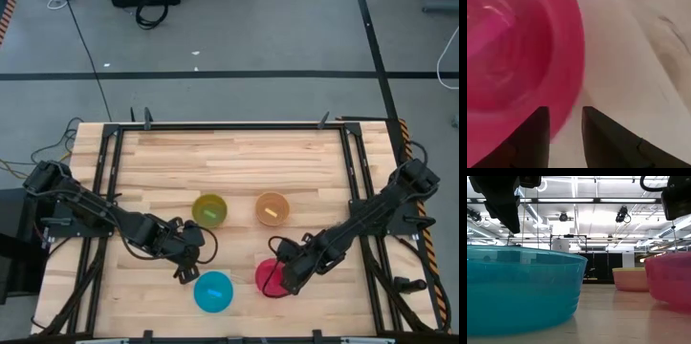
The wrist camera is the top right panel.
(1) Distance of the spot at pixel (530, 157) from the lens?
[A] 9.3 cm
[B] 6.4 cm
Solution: [B]
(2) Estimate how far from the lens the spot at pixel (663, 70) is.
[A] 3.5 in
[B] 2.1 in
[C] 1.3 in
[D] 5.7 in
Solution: [D]
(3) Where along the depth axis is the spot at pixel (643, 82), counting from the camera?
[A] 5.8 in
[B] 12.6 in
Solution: [A]
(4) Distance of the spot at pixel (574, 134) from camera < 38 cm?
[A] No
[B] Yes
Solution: [B]
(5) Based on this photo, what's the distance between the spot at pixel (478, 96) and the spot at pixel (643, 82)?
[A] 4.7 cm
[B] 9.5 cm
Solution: [B]
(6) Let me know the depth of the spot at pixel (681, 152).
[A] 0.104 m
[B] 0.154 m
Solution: [B]
